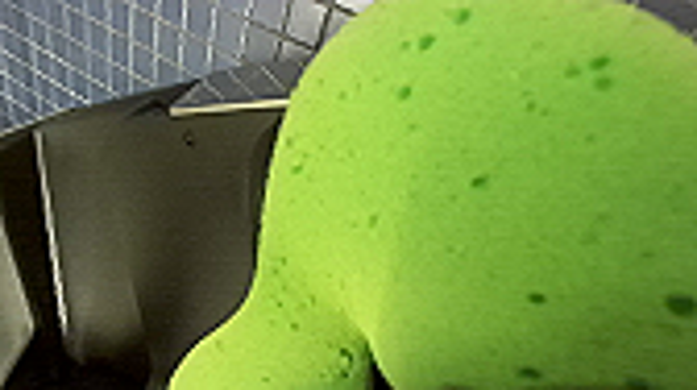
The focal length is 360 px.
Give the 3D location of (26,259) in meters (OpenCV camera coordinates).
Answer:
(-0.314, 0.062, 0.362)

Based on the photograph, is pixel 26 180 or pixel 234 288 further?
pixel 26 180

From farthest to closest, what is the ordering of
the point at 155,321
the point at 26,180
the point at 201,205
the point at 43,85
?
the point at 43,85, the point at 26,180, the point at 155,321, the point at 201,205

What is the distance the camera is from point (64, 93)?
667mm

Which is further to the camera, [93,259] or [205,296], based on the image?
[93,259]

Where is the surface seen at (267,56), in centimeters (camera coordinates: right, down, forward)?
(-8.5, -17.1, 43.5)

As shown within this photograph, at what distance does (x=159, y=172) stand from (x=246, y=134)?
0.248 feet

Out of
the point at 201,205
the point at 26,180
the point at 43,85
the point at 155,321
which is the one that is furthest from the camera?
the point at 43,85

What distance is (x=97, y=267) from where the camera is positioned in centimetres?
35.3

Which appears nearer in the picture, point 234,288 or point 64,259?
point 234,288

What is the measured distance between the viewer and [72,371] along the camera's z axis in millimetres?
382

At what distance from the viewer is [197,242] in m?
0.219

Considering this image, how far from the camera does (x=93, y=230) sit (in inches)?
13.52

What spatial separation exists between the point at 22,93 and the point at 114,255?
0.626m

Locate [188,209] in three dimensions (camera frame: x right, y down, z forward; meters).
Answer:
(-0.088, 0.007, 0.213)

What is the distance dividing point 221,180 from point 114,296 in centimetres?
24.8

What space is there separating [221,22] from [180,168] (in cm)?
32.5

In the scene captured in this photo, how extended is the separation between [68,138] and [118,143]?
0.160 m

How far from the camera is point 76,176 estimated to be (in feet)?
1.119

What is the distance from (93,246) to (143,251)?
0.143 meters

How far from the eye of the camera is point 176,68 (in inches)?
20.20

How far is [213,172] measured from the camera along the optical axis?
19.4 centimetres

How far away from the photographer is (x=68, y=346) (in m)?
0.389
